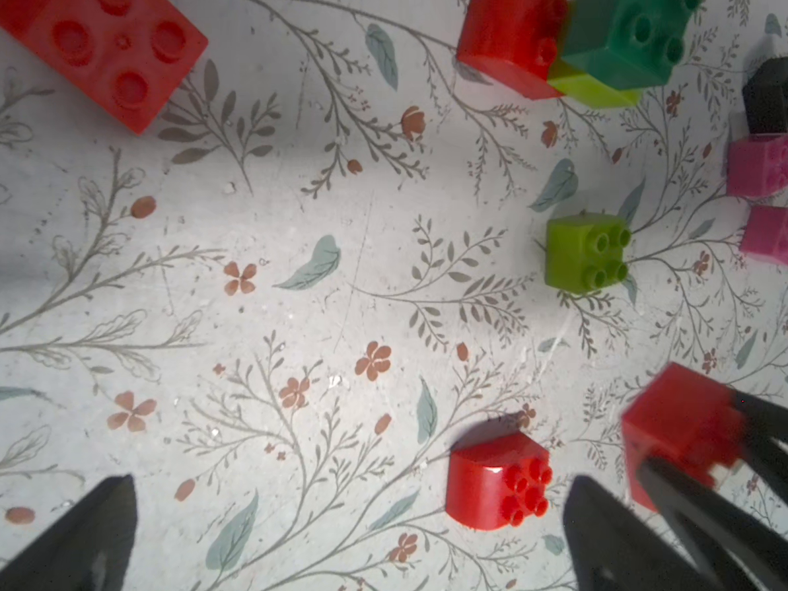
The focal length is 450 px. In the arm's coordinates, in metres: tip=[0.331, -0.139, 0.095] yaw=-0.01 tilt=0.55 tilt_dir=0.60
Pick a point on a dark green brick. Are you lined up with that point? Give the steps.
Dark green brick: at (631, 16)
Going straight down, the gripper lands at: (247, 359)
Offset right in the image ≈ 0.108 m
Offset up in the image ≈ 0.109 m
Image right, in the arm's axes = (cos(yaw), sin(yaw)) = (cos(-0.01), sin(-0.01)) = (1.000, -0.010)
Image up, in the arm's axes = (-sin(yaw), cos(yaw)) = (0.010, 1.000)
Move = offset right · image right + offset up · image up = 0.108 · (1.000, -0.010) + 0.109 · (0.010, 1.000) = (0.109, 0.108) m
New position = tip + move = (0.331, -0.139) + (0.109, 0.108) = (0.440, -0.031) m
Distance to move = √(0.109² + 0.108²) = 0.153 m
Lined up (within 0.02 m)? 0.153 ≥ 0.02, so no
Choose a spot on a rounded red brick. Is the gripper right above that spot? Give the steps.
Rounded red brick: at (498, 483)
Going straight down, the gripper lands at: (247, 359)
Offset right in the image ≈ 0.113 m
Offset up in the image ≈ -0.072 m
Image right, in the arm's axes = (cos(yaw), sin(yaw)) = (cos(-0.01), sin(-0.01)) = (1.000, -0.010)
Image up, in the arm's axes = (-sin(yaw), cos(yaw)) = (0.010, 1.000)
Move = offset right · image right + offset up · image up = 0.113 · (1.000, -0.010) + (-0.072) · (0.010, 1.000) = (0.112, -0.073) m
New position = tip + move = (0.331, -0.139) + (0.112, -0.073) = (0.443, -0.212) m
Distance to move = √(0.112² + (-0.073)²) = 0.134 m
Lined up (within 0.02 m)? 0.134 ≥ 0.02, so no
